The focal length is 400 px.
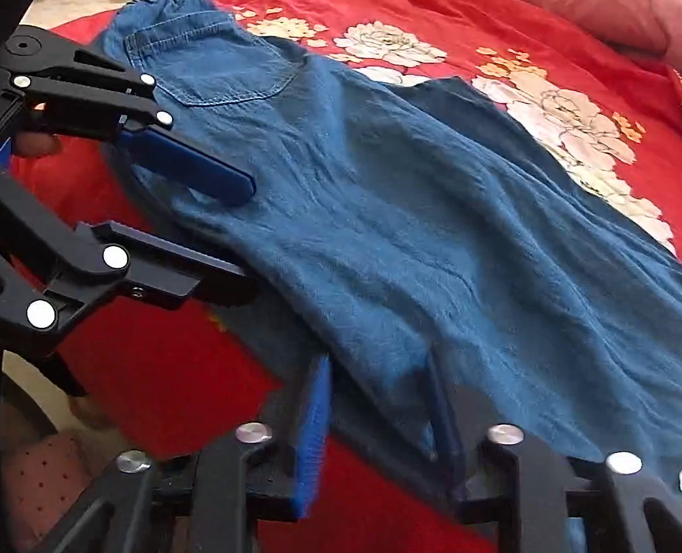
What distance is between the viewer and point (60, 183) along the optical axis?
18.4cm

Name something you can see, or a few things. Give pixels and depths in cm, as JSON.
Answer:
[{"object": "pants", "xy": [448, 234], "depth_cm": 16.9}]

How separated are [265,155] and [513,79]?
0.31 metres

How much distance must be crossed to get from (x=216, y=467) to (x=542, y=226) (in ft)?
0.55

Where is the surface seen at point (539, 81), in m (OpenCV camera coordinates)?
(0.212, -0.212, 0.359)

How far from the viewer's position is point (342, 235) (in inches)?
6.34

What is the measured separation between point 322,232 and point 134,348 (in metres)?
0.09

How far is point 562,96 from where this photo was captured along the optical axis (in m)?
0.34

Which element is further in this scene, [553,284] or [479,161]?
[479,161]

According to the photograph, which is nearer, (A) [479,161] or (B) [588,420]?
(B) [588,420]

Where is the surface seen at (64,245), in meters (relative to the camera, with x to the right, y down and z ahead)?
(-0.072, -0.007, 0.086)

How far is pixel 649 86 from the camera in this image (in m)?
0.36

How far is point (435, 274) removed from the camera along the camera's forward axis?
15.4cm

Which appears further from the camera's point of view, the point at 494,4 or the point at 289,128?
the point at 494,4

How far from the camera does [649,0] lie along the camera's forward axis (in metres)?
0.33

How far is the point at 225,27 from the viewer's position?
250 mm

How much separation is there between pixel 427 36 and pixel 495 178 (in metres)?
0.32

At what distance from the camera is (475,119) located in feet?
0.79
